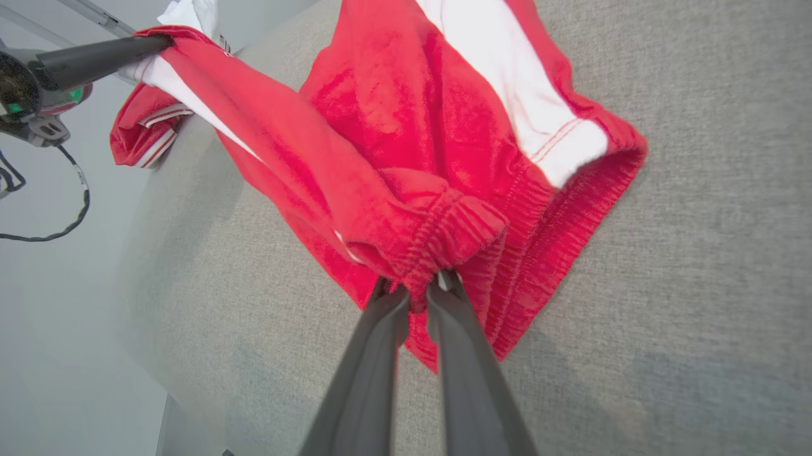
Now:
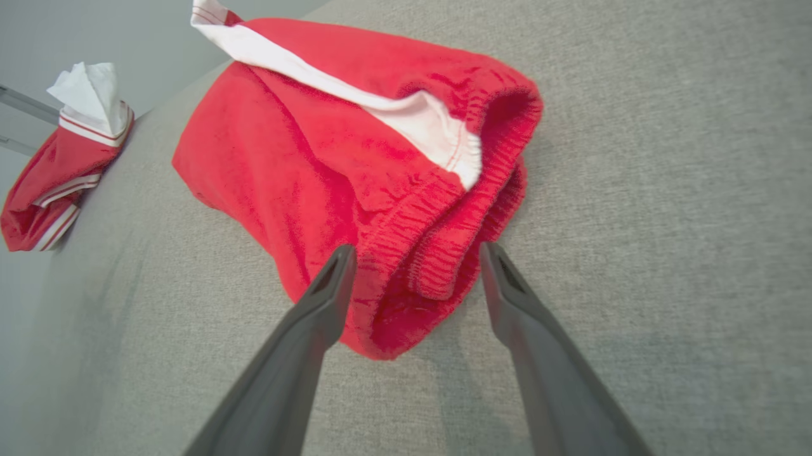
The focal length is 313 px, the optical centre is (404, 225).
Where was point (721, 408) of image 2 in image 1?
out of view
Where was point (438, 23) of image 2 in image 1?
out of view
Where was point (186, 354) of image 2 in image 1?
[270, 268]
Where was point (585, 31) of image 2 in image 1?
out of view
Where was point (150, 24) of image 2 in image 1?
out of view
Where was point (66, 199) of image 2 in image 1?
[167, 122]
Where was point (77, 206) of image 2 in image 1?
[175, 131]
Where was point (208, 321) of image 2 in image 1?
[293, 240]
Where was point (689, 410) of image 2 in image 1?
out of view
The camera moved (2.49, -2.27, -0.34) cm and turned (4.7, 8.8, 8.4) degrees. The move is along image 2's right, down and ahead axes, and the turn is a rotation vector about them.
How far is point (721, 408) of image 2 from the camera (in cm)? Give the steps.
Match in image 1: out of view, so can't triangulate
Depth: about 9.4 cm
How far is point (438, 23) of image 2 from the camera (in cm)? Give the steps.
Match in image 1: out of view, so can't triangulate
Depth: about 19.7 cm
